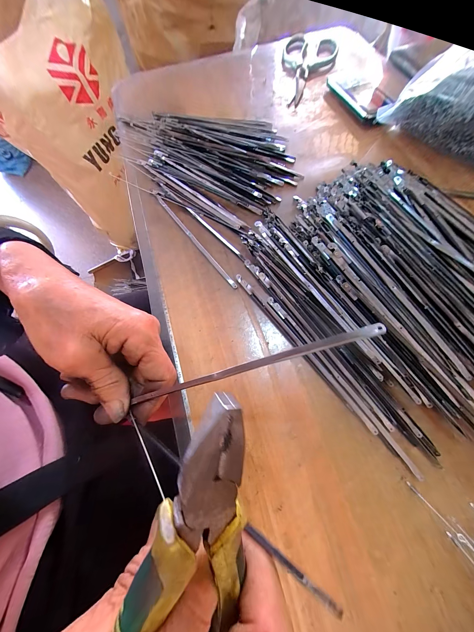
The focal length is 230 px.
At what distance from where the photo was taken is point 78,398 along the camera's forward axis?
0.577ft

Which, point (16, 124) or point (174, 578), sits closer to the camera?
point (174, 578)

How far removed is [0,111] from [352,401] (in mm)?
887

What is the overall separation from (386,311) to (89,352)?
23.9 cm

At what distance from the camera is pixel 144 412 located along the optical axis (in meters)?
0.166

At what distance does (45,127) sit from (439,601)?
0.994m

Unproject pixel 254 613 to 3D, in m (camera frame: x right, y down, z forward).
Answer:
(0.007, 0.113, 0.086)

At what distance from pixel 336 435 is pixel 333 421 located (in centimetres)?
1.1

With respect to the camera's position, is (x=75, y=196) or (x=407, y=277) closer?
(x=407, y=277)

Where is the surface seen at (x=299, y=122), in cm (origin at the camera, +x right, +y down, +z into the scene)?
(9.8, -30.6, 36.0)

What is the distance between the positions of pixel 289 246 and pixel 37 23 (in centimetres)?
80.2

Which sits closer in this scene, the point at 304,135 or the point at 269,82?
the point at 304,135

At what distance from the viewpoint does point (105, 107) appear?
65.0cm

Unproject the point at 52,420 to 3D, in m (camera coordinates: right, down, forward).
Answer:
(-0.193, 0.109, 0.238)

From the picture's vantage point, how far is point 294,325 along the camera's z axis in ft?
0.748

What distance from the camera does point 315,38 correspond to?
0.435m

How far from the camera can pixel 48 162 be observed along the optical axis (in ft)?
2.013

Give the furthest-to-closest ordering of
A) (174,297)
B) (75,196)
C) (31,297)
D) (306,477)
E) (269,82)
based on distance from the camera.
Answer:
(75,196)
(269,82)
(174,297)
(306,477)
(31,297)

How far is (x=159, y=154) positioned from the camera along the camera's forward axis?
333 millimetres

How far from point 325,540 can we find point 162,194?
39.3 centimetres

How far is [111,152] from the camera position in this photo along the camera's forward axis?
69.5cm

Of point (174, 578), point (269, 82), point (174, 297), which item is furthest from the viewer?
point (269, 82)

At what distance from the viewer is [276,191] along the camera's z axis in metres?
0.303
